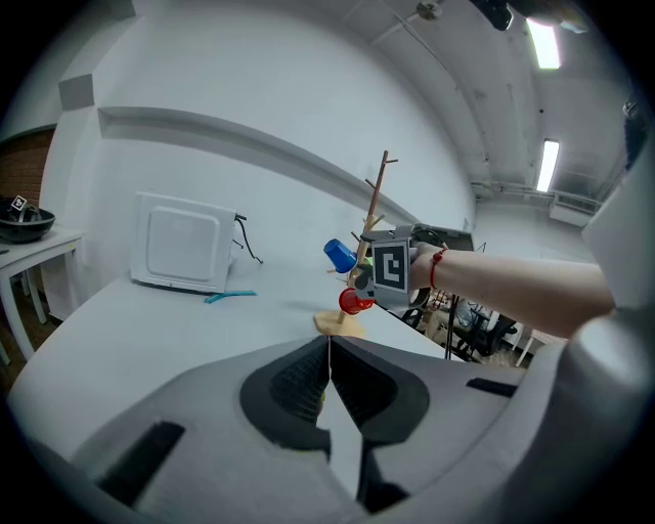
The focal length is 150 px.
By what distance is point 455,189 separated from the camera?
203.7 centimetres

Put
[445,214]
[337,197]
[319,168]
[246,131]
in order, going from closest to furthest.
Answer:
[246,131], [319,168], [337,197], [445,214]

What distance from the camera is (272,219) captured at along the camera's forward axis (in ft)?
3.209

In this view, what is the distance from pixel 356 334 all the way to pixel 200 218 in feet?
1.732

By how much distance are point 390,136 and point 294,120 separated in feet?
2.948

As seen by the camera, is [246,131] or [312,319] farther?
[246,131]

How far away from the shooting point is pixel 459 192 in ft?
7.024

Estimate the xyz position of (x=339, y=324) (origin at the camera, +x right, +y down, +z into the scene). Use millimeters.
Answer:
(37, 193, 444)

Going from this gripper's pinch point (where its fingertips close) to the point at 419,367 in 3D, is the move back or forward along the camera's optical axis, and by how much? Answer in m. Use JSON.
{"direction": "back", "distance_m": 0.051}

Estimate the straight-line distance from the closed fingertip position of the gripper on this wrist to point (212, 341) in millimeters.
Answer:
295

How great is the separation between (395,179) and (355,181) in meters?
0.447

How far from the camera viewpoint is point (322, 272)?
1085 millimetres

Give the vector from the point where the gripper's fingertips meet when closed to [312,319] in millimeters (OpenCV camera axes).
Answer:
(-51, 128, 345)

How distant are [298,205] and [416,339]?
1021 millimetres

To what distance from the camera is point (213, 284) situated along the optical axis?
0.382 metres

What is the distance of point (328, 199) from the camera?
1.140 metres

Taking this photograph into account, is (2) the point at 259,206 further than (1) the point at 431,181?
No

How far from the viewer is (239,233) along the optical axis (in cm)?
52.0

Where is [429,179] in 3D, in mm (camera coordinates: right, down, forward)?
(1242, -989, 1547)

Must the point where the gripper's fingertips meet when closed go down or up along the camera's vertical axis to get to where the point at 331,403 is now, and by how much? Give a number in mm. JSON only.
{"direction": "down", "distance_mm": 182}

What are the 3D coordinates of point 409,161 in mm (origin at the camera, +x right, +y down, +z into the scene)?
(847, -1021, 1306)

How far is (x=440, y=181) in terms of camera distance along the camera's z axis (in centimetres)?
170.7

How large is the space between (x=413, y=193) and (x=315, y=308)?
159.2 cm

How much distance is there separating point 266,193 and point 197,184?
1.424 feet

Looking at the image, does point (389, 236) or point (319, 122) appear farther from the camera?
point (319, 122)

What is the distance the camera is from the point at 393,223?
5.190 feet

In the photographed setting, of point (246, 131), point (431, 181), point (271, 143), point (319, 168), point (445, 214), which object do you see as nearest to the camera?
point (246, 131)
